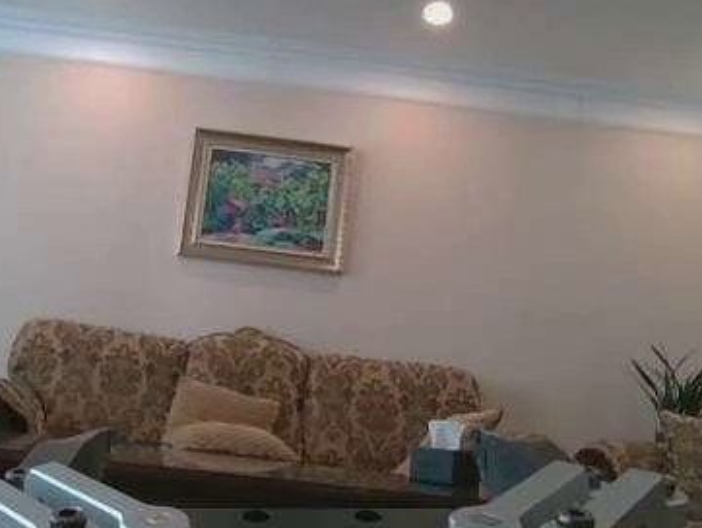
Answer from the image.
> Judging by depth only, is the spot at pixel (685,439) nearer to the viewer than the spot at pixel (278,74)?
Yes
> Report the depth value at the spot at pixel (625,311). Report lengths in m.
3.87 m
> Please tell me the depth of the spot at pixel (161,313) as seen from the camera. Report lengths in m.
3.46 m
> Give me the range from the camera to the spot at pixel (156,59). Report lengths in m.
3.71 m
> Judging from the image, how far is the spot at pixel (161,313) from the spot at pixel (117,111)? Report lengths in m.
1.03 m
